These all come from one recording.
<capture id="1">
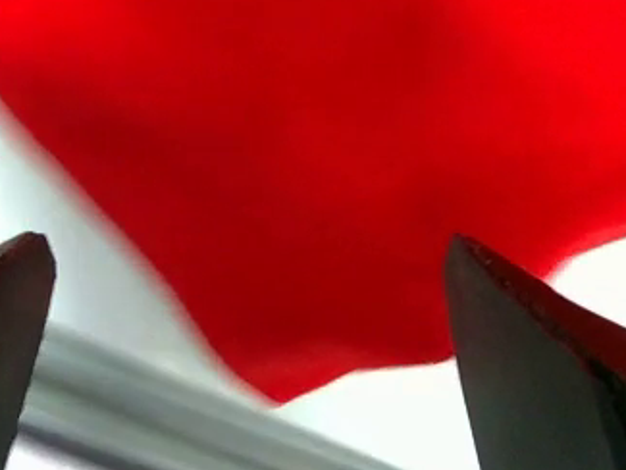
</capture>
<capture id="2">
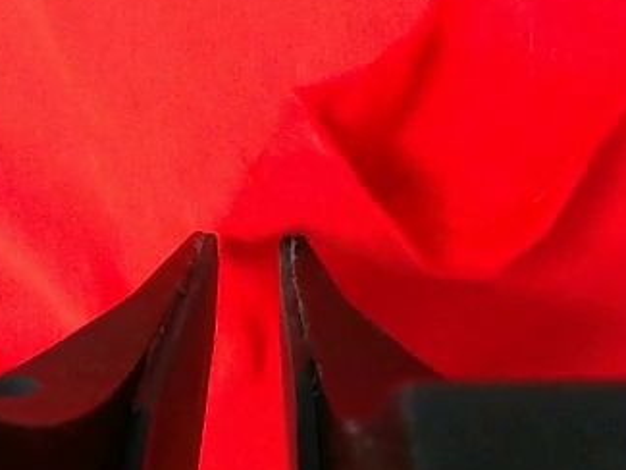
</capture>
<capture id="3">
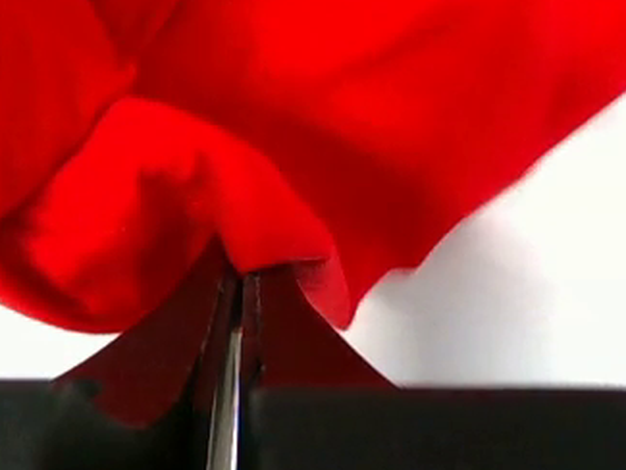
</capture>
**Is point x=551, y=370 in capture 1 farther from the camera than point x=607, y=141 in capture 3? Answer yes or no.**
no

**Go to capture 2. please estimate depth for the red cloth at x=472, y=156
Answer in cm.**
approximately 15.9cm

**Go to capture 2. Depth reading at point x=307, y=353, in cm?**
approximately 9.2cm

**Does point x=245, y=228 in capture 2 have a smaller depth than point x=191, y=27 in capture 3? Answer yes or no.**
yes

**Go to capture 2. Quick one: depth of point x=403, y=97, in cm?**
approximately 16.3cm

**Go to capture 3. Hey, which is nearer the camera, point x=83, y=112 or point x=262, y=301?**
point x=262, y=301

